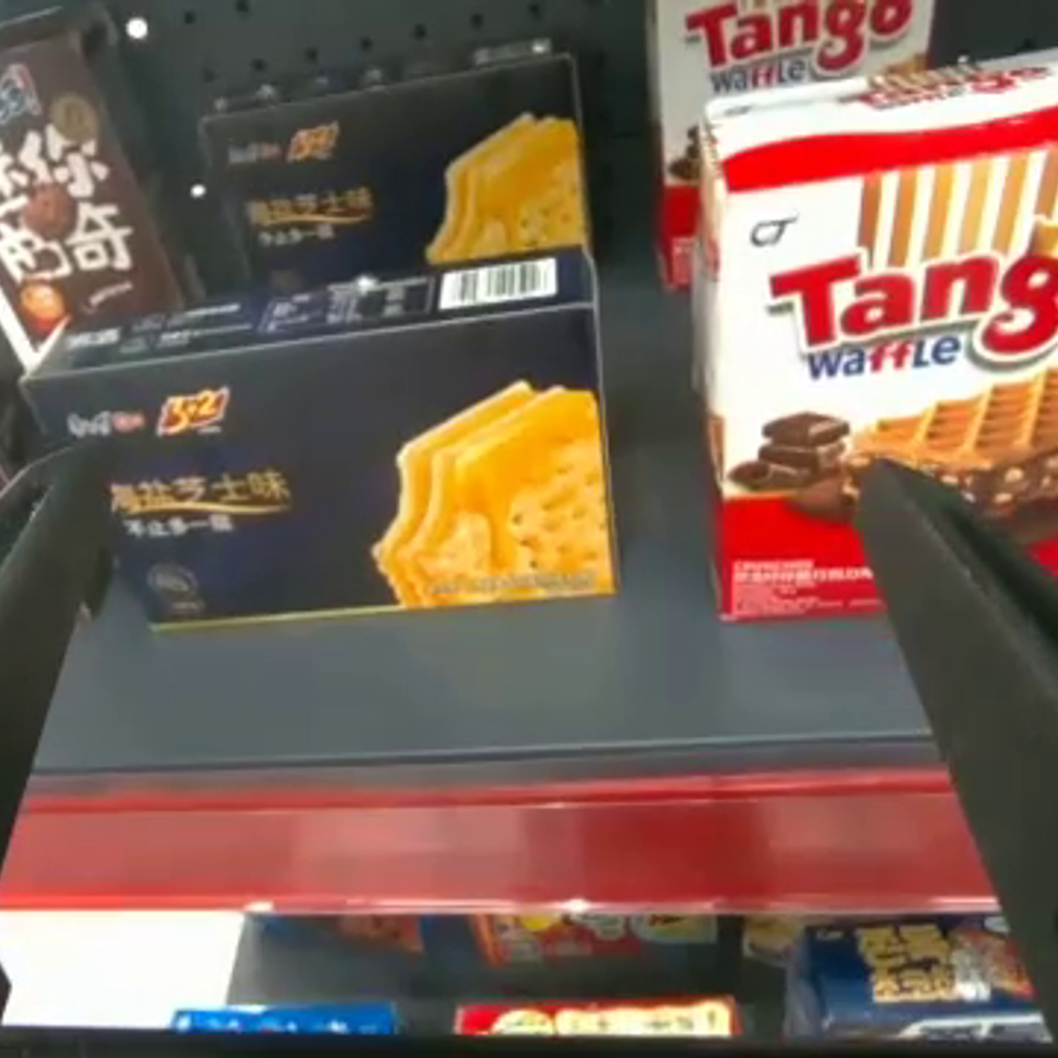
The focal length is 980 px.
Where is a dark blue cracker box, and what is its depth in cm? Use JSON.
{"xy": [409, 174], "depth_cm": 41.5}
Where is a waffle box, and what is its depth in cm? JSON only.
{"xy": [351, 427], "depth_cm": 27.2}
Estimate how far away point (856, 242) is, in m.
0.205
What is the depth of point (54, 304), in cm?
46.2
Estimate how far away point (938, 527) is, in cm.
10.5
